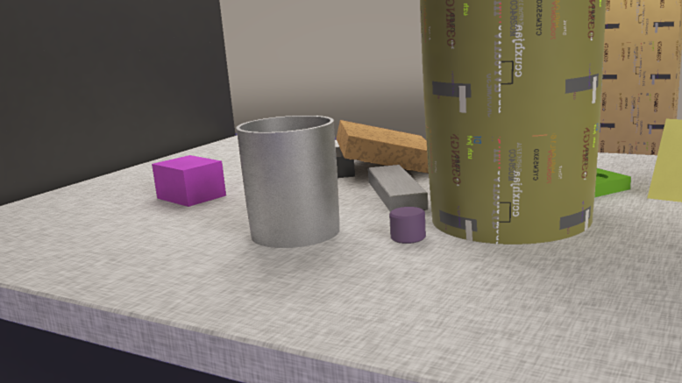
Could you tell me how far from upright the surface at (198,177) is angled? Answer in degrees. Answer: 0
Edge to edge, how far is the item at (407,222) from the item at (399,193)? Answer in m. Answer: 0.05
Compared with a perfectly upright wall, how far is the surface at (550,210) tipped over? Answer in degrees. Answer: 2
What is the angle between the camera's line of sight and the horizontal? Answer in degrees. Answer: 15
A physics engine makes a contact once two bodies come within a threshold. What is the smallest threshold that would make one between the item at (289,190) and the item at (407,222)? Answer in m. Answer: 0.04
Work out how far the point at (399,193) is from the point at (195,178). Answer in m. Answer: 0.20
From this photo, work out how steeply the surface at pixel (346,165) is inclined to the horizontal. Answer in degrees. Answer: 90
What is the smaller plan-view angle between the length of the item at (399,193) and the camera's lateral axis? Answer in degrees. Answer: 82
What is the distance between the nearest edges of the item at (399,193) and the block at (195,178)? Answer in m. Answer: 0.14
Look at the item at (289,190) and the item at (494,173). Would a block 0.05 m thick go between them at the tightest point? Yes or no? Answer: Yes.
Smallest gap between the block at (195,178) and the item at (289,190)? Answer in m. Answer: 0.11
